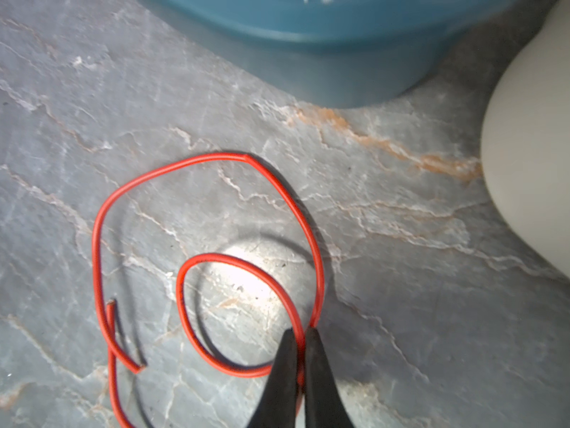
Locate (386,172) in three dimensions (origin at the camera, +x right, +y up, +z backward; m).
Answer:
(0.041, 0.016, -0.093)

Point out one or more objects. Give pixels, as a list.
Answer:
- red cable (212,159)

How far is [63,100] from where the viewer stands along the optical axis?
12.9 centimetres

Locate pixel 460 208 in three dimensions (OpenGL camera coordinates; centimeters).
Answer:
(6.7, 0.2, -8.7)

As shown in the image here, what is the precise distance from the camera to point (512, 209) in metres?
0.069

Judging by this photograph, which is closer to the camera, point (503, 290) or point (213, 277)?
point (503, 290)

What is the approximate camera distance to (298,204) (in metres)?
0.103

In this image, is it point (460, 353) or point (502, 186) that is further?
point (460, 353)

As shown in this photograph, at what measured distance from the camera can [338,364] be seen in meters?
0.103

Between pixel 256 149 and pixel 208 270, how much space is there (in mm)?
57

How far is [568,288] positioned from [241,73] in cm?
14.9

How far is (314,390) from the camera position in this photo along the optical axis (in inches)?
2.55

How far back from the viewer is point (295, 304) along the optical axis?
0.346 feet

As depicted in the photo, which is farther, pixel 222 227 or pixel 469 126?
pixel 222 227

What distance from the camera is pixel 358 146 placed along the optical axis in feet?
0.312

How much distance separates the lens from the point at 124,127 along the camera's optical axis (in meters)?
0.121

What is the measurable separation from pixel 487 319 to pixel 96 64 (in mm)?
206

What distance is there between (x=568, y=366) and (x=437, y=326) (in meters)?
0.045
